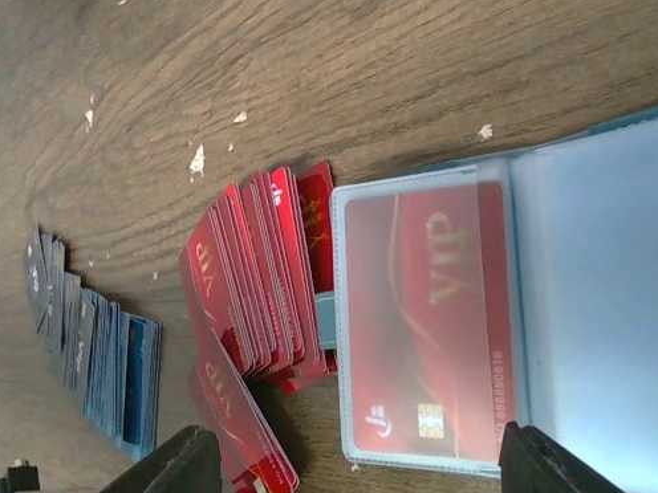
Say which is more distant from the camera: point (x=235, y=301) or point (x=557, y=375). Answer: Point (x=235, y=301) is more distant.
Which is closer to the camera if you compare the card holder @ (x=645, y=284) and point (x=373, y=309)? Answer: Should be the card holder @ (x=645, y=284).
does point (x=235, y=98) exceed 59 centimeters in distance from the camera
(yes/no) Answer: no
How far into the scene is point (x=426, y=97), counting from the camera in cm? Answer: I'd say 19.4 centimeters.
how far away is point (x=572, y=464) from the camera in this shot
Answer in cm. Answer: Around 7.3 centimeters.
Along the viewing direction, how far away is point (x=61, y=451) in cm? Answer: Depth: 41.2 centimeters.
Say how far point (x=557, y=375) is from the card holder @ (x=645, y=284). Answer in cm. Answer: That's roughly 3.4 centimeters.
